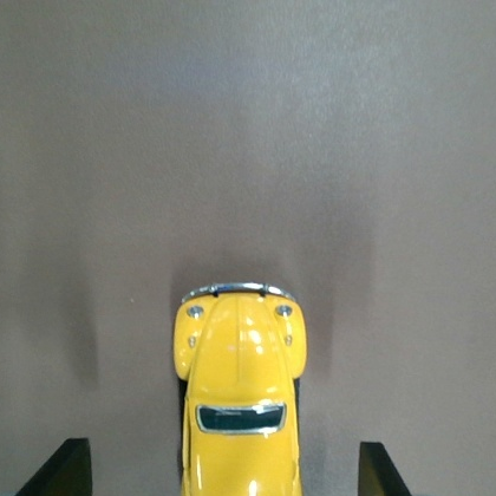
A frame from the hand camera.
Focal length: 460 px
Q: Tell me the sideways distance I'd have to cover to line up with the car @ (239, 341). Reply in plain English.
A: That's 0.4 cm to the right.
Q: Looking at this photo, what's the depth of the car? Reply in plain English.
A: 14.7 cm, roughly.
